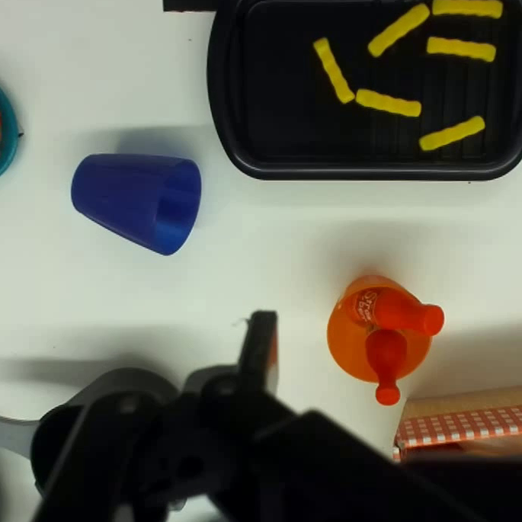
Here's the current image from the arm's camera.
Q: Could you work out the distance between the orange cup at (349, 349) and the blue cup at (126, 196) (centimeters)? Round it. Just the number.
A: 20
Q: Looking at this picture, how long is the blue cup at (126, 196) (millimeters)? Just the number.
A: 99
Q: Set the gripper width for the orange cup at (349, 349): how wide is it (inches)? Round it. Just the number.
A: 3
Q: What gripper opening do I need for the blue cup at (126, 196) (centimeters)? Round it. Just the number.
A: 7
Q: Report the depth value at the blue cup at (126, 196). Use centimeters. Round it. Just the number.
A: 41
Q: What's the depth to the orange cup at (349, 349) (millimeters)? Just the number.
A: 425
